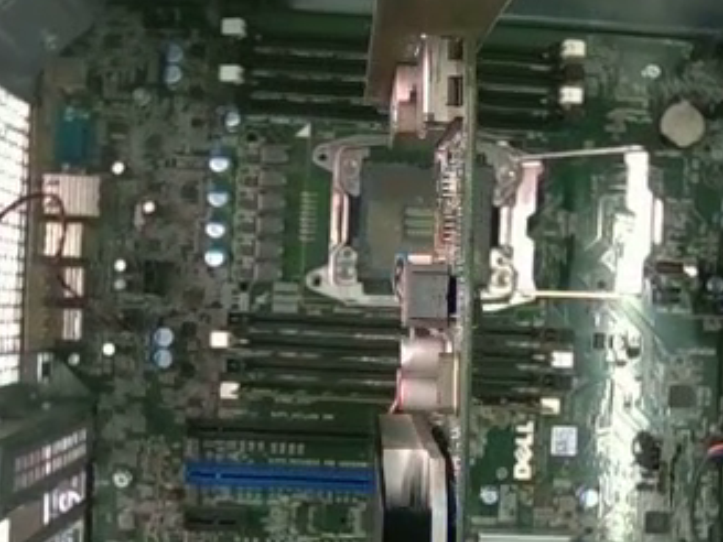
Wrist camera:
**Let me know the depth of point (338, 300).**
388 millimeters.

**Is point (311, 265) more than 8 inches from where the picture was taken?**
Yes.

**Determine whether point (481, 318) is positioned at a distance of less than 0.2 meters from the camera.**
No.

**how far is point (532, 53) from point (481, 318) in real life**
120 millimeters.

